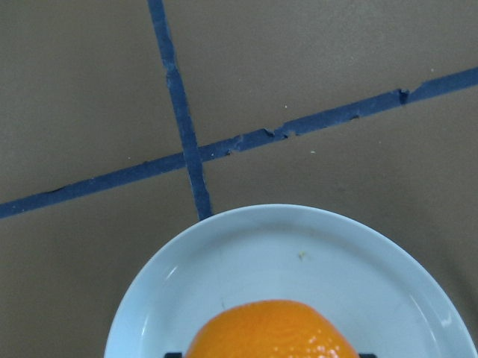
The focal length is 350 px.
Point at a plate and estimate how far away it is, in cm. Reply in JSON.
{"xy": [312, 256], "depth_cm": 18.9}
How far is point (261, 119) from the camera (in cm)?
20.8
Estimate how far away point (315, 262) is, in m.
0.188
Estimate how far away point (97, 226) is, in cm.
21.9
